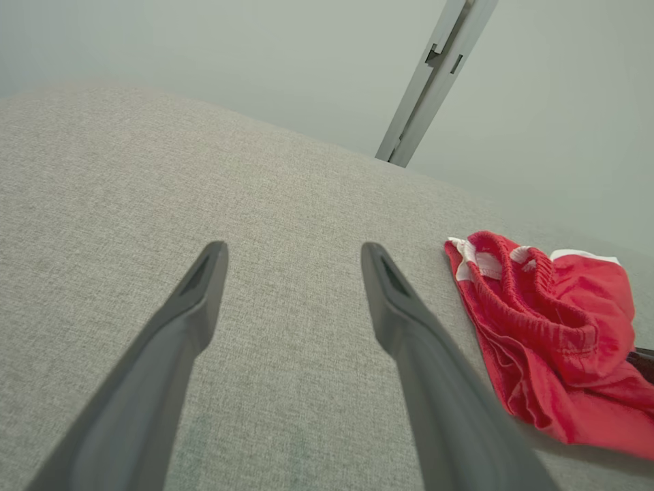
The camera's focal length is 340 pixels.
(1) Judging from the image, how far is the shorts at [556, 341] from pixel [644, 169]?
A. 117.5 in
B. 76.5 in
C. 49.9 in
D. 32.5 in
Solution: D
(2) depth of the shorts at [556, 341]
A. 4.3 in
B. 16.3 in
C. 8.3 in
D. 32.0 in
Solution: C
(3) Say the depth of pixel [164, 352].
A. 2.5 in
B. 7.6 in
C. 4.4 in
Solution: A
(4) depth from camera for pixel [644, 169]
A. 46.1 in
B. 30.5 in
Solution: B
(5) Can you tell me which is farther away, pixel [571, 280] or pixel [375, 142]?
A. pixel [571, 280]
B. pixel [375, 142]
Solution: B
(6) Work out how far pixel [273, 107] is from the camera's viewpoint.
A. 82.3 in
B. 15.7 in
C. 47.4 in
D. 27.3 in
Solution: D
